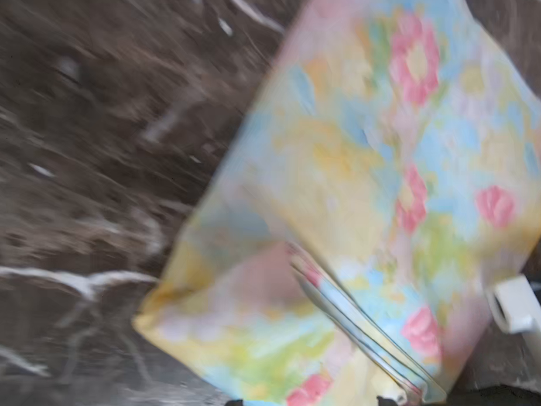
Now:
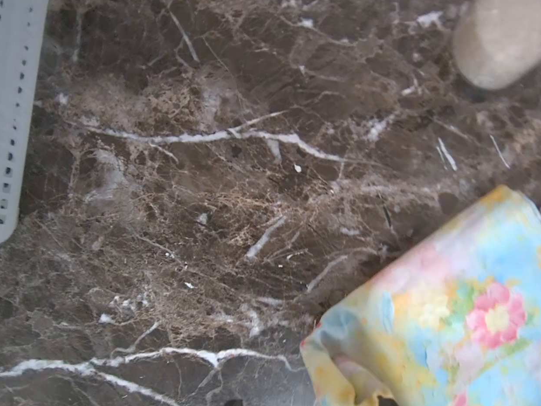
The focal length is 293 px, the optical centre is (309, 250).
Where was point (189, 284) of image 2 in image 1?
[41, 169]
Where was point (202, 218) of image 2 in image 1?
[67, 66]
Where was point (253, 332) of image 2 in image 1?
[151, 248]
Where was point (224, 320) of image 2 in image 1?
[105, 229]
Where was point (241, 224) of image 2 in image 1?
[135, 89]
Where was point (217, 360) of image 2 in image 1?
[92, 288]
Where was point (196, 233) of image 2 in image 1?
[56, 89]
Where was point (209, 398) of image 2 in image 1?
[76, 344]
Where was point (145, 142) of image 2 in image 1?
out of view
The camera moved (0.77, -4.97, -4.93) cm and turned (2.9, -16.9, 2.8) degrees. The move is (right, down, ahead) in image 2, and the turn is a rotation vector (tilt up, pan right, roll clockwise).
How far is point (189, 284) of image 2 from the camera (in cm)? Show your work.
Match in image 1: (41, 169)
Lens distortion: small, but non-square pixels can throw off triangulation
Estimated depth ~ 23.0 cm
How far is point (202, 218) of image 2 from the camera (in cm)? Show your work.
Match in image 1: (67, 66)
Lens distortion: small, but non-square pixels can throw off triangulation
Estimated depth ~ 23.0 cm
